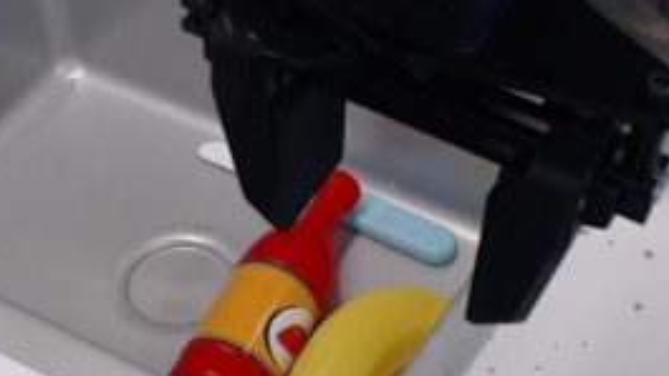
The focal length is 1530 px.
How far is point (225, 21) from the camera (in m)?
0.292
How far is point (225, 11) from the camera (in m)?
0.294
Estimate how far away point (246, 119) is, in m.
0.302
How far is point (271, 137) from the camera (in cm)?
30.6
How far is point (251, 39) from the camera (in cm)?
29.0
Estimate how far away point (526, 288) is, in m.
0.293
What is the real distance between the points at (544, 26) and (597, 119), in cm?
1.9
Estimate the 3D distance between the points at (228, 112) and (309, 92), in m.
0.020
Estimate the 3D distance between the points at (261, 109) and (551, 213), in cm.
6.1
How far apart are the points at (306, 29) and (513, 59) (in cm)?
4.8
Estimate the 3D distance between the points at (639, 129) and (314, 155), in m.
0.091
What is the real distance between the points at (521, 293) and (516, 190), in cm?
2.9
